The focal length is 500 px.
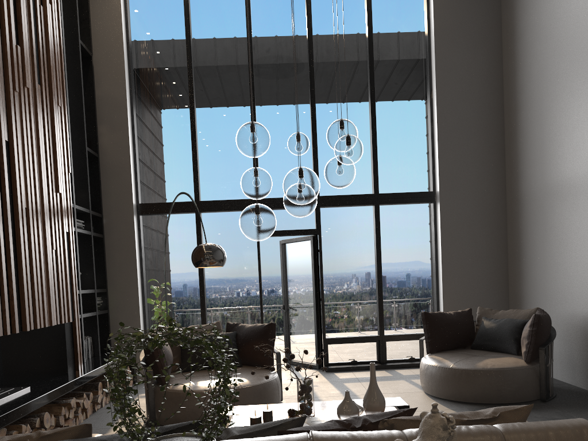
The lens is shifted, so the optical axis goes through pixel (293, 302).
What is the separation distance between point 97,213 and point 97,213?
0.03 metres

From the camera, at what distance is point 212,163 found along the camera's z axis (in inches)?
285

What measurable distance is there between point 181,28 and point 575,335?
21.5 feet

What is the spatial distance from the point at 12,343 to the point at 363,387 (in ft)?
12.5

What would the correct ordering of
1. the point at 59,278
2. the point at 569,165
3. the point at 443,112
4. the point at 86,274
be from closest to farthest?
the point at 59,278 → the point at 569,165 → the point at 86,274 → the point at 443,112

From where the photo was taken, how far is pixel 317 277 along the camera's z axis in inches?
289

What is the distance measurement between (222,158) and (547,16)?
14.4 feet

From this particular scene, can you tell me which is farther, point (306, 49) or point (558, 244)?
point (306, 49)

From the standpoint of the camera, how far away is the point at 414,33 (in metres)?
7.24

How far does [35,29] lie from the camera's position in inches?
192

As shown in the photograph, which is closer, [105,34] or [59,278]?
[59,278]

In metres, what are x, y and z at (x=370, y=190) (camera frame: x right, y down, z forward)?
(1.11, -1.63, 7.32)

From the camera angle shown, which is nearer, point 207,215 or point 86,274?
point 86,274

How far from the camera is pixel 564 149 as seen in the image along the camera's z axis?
5.66m

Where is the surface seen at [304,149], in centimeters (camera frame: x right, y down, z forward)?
(7, -113, 373)

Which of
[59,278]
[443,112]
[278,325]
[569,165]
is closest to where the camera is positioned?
[59,278]

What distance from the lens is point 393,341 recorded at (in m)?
7.41

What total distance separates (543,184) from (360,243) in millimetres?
2475

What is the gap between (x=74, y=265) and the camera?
550cm

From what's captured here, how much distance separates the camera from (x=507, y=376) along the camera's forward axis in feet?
16.3

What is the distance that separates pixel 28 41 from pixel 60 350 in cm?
298

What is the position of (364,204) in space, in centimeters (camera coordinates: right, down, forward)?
(101, -140, 723)

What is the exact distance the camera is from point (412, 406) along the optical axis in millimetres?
5099
